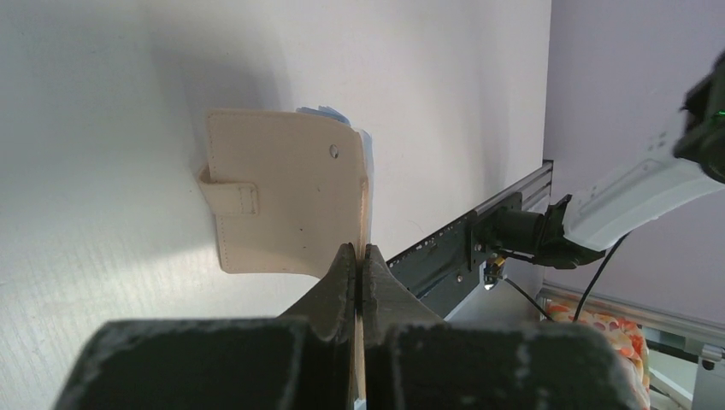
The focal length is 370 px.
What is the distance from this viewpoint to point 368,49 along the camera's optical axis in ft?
1.015

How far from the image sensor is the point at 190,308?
0.222m

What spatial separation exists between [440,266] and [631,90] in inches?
20.86

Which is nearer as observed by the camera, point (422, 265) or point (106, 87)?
point (106, 87)

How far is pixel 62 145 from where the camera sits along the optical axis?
0.165 m

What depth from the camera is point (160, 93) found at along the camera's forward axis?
0.632ft

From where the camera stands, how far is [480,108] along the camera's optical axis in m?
0.487

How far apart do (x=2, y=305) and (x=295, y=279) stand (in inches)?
6.41

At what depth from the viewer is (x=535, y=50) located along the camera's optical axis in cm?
62.1

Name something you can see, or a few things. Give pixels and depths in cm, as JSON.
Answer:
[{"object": "holder", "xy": [282, 196], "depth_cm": 19.1}]

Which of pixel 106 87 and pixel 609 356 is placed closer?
pixel 609 356

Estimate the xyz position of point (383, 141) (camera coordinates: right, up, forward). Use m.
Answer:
(0.018, 0.061, 0.343)

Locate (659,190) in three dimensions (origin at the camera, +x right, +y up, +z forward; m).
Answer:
(0.257, 0.014, 0.317)

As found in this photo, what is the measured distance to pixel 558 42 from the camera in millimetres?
713

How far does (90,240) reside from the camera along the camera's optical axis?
17.8 cm

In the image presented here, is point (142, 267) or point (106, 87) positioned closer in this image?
point (106, 87)

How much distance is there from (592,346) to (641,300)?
0.926 metres

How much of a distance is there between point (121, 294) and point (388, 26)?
28.7 centimetres
